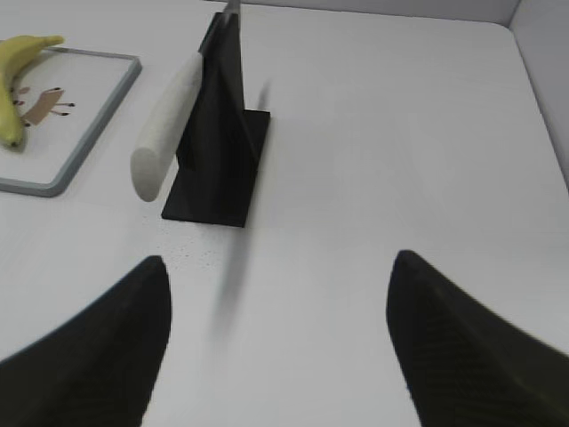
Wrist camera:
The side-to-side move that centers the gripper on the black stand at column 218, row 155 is 0.052 m left.
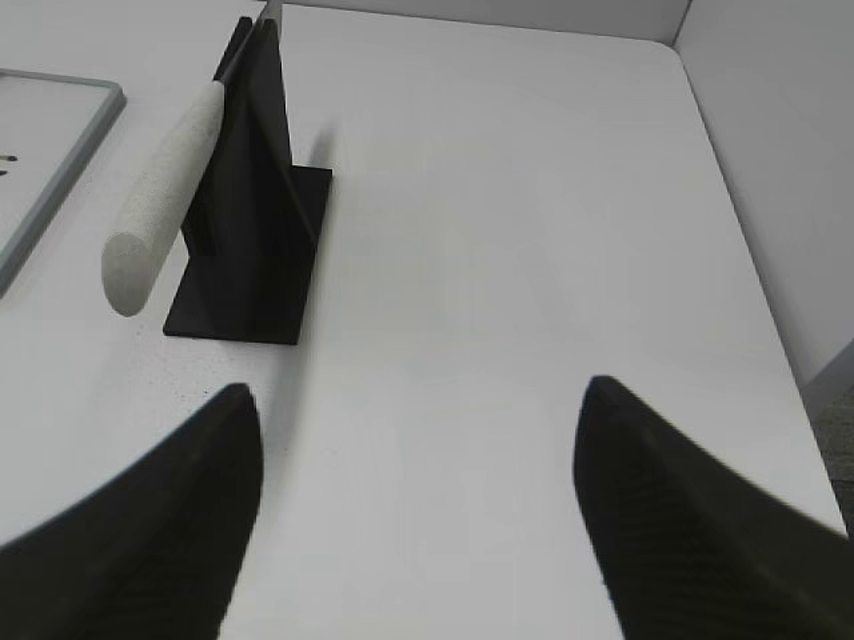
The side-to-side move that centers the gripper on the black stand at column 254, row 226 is 0.093 m left.
